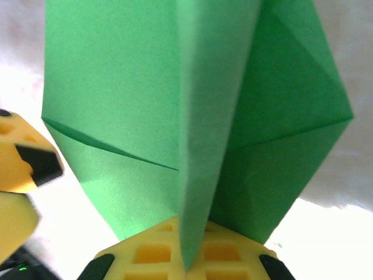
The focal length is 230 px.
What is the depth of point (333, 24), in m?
0.079
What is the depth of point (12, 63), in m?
0.222
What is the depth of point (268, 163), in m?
0.074
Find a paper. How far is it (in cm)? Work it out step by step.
Position in the image: (146, 87)
Edges: (54, 140), (337, 140)
Size in the image = 337 - 54 = 283 px
Actual size ~ 10.3 cm
Distance = focal length * actual size / size in the image = 230 * 10.3 / 283 = 8.4 cm
